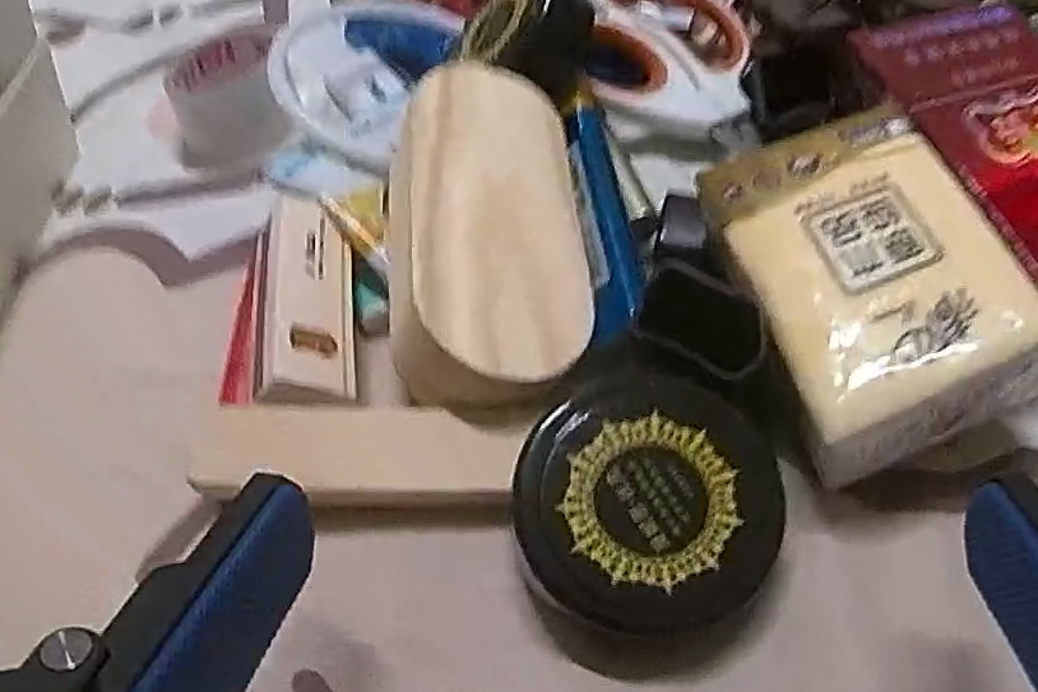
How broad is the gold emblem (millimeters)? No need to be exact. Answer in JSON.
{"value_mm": 31}
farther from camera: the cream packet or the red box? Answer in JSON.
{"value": "red box"}
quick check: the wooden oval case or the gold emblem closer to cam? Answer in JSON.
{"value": "gold emblem"}
